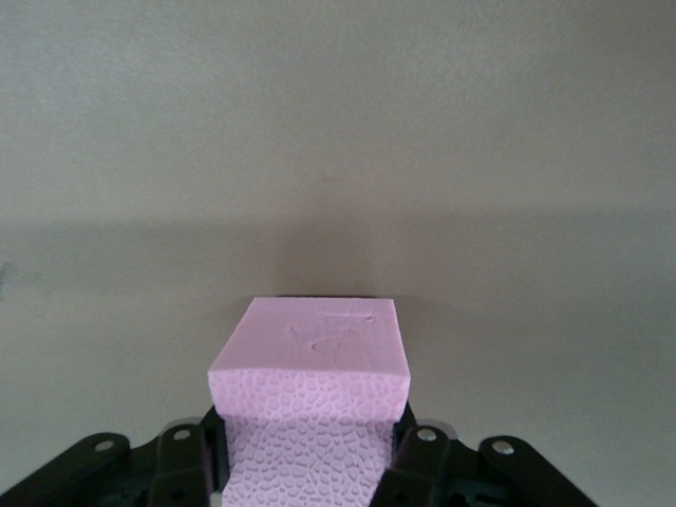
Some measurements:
Query: Check whether the distance from the camera to the block at (311, 360) exceeds 20 centimetres.
Result: No.
Query: Check whether the distance from the camera to pixel (192, 76) exceeds 41 centimetres.
Result: No.
Query: Check whether the distance from the camera to pixel (370, 377) exceeds 30 centimetres.
Result: No.
Query: Check whether the distance from the camera to pixel (158, 217) exceeds 8 centimetres.
Result: Yes.
Query: Check whether the distance from the camera to pixel (92, 271) exceeds 10 centimetres.
Result: Yes.
Query: Check whether the distance from the camera to pixel (433, 237) exceeds 40 centimetres.
Result: No.
Query: pixel (106, 445) or pixel (326, 201) nearer to camera
Result: Pixel (106, 445) and pixel (326, 201) differ in depth, and the closer of them is pixel (106, 445).
